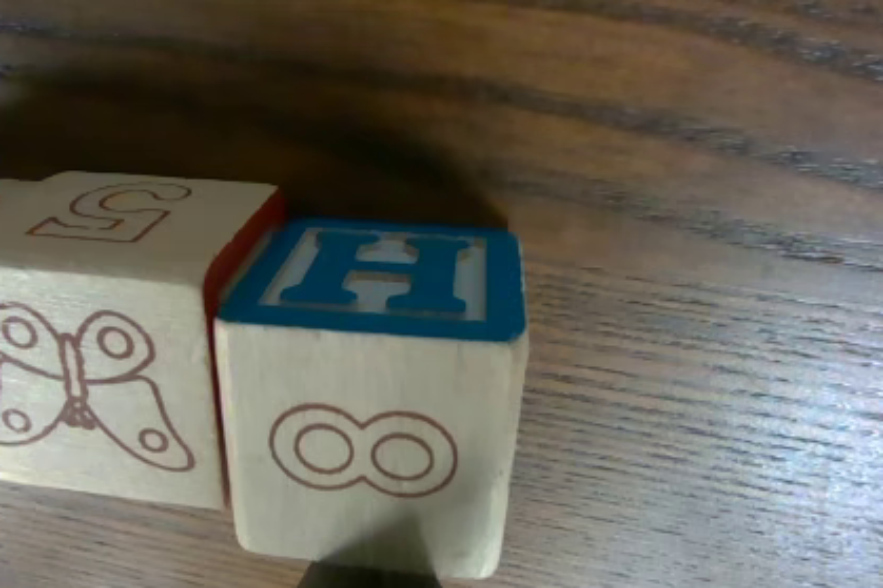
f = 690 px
If a laser dot intended for the pale block near [74, 294] fell on the blue-faced block near [369, 327], would the dot be off to the left or right of where it should be?
right
Switching this landscape shot to portrait by rotating it 90 degrees to the right, is the blue-topped block near [365, 277] above or below the pale block near [74, 294]?
below
